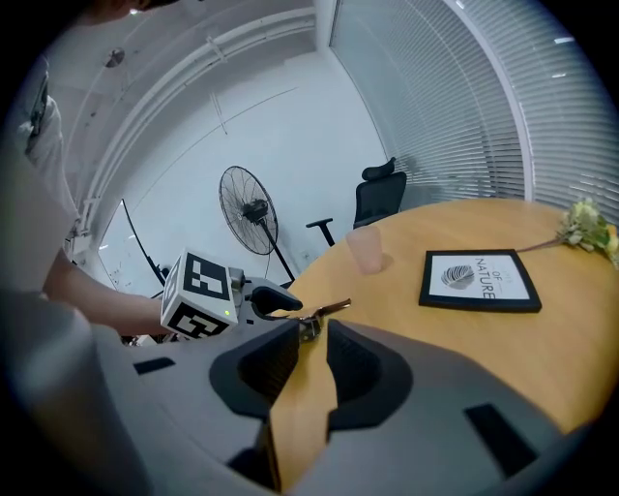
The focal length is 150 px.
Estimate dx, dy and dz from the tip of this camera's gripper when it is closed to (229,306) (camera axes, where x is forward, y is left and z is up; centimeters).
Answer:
(2.7, 7.8, -0.9)

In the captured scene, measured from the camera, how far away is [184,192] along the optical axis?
4.505 ft

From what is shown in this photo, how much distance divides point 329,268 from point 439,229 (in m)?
0.35

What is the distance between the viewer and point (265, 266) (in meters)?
1.70

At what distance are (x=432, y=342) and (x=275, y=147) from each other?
1663 millimetres

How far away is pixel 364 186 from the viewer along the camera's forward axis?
3.927ft

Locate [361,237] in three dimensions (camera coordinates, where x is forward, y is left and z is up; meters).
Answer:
(0.301, -0.105, 0.020)

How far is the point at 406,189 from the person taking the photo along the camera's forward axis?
1.04 metres

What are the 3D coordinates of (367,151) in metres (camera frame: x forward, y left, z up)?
(1.205, -0.527, 0.914)

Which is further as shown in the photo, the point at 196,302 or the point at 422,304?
the point at 422,304

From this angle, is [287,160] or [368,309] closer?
[368,309]

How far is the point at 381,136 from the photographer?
100.1 cm

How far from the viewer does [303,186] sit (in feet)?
4.57

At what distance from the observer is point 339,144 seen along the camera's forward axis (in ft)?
4.02

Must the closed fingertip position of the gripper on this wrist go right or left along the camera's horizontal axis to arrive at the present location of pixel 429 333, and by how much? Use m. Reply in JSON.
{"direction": "right", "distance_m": 0.167}

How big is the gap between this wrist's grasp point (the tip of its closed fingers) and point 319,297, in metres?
0.23

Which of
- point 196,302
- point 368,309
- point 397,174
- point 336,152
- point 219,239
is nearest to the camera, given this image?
point 196,302

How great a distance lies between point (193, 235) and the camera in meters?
1.55

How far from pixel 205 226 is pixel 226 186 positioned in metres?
0.77

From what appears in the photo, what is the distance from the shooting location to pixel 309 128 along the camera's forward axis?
118.7cm

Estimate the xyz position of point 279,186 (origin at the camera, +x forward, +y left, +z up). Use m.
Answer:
(1.397, 0.332, 0.614)

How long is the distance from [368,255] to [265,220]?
3.512ft

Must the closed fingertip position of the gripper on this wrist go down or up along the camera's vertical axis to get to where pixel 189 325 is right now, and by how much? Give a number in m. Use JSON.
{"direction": "down", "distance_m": 0.027}

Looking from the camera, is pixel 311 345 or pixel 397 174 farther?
pixel 397 174

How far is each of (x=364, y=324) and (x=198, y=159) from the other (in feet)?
6.74

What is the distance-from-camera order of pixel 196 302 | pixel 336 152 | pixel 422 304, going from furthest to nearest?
pixel 336 152
pixel 422 304
pixel 196 302

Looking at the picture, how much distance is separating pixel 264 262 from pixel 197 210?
1.03m
